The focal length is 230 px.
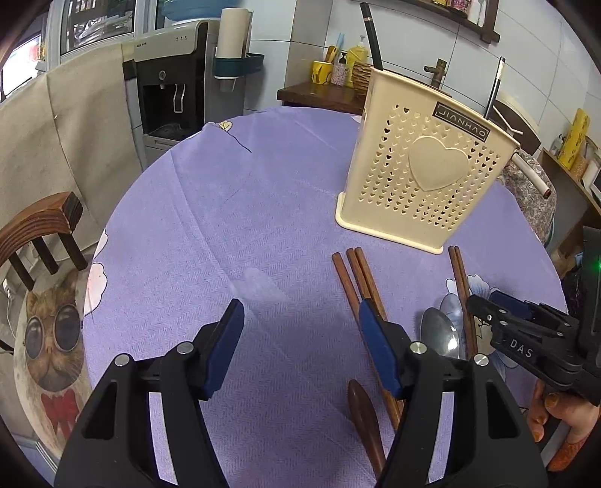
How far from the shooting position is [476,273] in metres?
0.219

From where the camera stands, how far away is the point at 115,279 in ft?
0.505

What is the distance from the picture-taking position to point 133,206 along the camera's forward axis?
21.2cm

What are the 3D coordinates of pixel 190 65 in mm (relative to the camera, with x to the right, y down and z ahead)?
(-313, -501, 453)

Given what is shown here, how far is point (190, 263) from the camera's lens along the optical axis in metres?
0.179

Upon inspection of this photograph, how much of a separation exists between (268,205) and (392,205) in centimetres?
12.6

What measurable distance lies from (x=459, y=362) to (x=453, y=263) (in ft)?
0.637

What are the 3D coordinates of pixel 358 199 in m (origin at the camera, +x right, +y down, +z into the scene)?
(0.054, -0.040, 0.208)

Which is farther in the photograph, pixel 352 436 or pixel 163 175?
pixel 163 175

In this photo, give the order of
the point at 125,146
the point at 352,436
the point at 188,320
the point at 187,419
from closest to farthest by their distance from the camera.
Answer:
the point at 187,419 < the point at 352,436 < the point at 188,320 < the point at 125,146

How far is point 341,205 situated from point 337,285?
94 millimetres

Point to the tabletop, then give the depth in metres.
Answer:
[225, 210], 0.226 metres

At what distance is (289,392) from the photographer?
127 millimetres

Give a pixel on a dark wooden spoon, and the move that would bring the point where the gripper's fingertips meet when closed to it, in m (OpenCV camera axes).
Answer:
(367, 417), offset (0.043, 0.078, -0.018)

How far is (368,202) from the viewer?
0.209 metres

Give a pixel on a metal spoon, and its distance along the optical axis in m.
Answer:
(439, 333), 0.149 m

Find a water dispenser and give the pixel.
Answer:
(169, 74)

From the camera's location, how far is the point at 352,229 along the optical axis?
23.1cm

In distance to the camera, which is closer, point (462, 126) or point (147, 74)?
point (462, 126)

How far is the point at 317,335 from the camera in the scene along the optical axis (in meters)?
0.157

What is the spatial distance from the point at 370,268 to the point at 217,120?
741 millimetres
